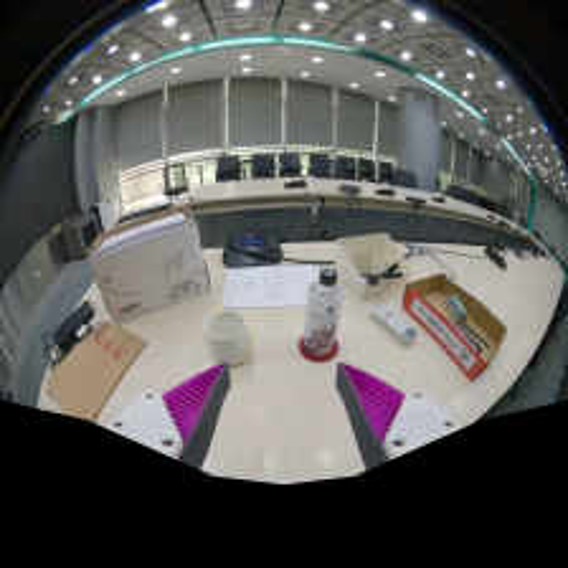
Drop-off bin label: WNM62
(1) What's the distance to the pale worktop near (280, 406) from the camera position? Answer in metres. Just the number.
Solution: 0.36
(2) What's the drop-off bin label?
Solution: The drop-off bin label is WNM62.
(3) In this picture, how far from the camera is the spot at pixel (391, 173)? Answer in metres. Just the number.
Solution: 5.30
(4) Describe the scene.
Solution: A bottle on a red coaster and a white mug stand on a pale table, with papers, boxes and a brown envelope around them. Two purple and grey gripper fingers reach in from the bottom. Behind are another long table, a row of dark chairs and windows with grey blinds.
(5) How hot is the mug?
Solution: I can't tell the mug's temperature from a photo.
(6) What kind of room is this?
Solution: A large conference room
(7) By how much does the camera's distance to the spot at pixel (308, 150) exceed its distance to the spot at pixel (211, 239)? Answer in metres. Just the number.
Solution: 2.84
